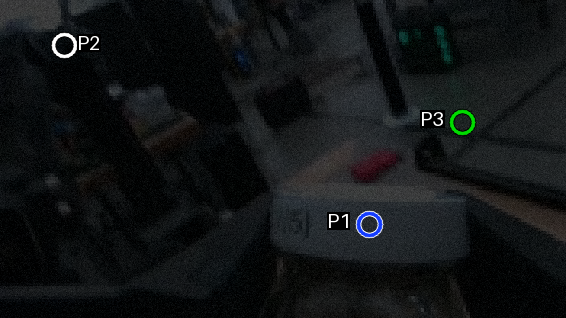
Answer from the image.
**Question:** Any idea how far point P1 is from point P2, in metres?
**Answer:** Close to 0.44 metres.

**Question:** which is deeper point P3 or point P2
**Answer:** Point P3 is further away.

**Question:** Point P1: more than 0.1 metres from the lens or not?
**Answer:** no

